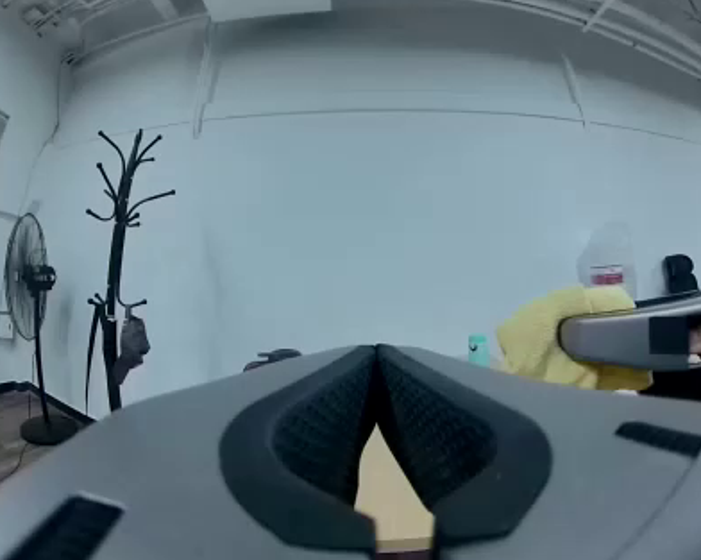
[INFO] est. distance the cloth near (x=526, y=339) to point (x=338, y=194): 1.44 m.
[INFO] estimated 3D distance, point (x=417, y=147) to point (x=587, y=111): 1.50 m.
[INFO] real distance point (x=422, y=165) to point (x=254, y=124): 1.12 m.
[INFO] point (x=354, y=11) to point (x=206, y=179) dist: 1.75 m.
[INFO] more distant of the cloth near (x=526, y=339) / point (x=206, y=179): Point (x=206, y=179).
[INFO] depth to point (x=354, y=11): 1.47 m.
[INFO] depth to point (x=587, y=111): 1.36 m.
